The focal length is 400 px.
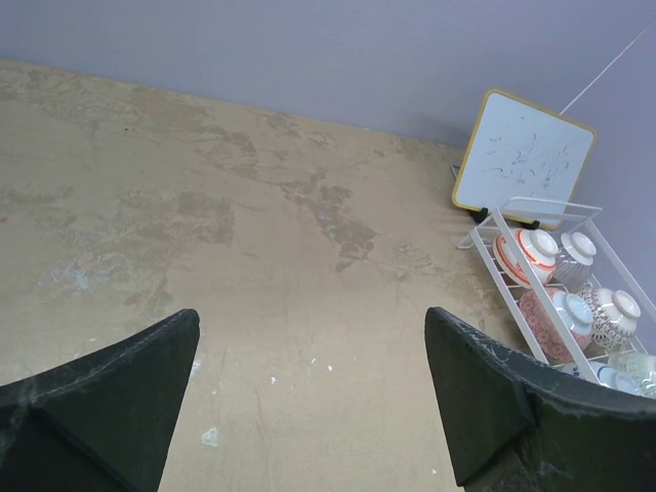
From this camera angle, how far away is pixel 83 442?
78 millimetres

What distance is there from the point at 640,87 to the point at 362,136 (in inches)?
21.74

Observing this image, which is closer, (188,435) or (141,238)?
(188,435)

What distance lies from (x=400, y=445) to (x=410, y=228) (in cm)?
35.1

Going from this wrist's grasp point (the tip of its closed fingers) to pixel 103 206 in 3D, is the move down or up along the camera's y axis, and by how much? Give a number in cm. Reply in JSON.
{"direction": "up", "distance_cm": 7.5}

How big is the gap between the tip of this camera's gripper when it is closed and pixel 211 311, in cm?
33.0

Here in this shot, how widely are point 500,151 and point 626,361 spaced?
39.8 centimetres

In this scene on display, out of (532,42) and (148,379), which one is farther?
(532,42)

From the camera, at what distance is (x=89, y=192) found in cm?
46.9

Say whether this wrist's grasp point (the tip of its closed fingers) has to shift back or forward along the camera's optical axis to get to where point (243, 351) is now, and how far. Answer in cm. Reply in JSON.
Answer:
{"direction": "forward", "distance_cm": 29.0}

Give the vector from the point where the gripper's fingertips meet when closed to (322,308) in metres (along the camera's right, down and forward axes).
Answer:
(-0.006, 0.050, 0.366)

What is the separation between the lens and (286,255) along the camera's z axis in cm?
53.7

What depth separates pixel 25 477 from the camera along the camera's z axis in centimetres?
6.4

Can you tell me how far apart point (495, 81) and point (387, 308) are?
1.781 ft

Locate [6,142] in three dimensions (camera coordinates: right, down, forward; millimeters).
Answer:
(-381, -124, 460)

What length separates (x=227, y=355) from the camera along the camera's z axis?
428 mm

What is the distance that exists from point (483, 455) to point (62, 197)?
20.01 inches

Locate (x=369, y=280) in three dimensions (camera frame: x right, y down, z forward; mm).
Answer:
(52, 44, 575)

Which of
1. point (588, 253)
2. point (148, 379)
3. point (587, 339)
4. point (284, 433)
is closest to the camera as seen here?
point (148, 379)

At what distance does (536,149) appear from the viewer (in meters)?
0.757

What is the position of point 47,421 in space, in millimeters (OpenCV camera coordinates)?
(-50, 30, 69)

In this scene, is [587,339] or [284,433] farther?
[587,339]

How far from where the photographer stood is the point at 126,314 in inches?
16.05

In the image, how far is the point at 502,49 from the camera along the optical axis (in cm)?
73.6

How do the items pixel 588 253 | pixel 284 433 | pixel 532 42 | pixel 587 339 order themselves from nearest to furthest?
1. pixel 284 433
2. pixel 587 339
3. pixel 588 253
4. pixel 532 42

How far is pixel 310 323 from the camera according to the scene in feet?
1.617

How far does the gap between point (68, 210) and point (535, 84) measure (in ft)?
2.864
